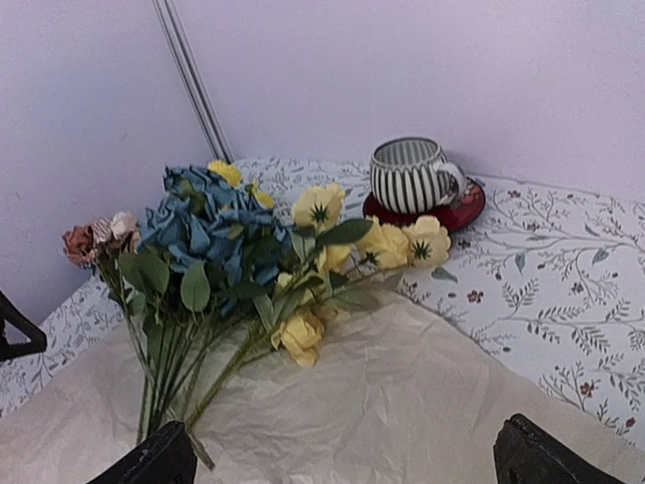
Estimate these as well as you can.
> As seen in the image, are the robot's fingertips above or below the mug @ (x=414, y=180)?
below
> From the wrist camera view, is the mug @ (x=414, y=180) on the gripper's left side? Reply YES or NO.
NO
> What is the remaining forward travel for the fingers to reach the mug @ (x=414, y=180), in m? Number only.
0.341
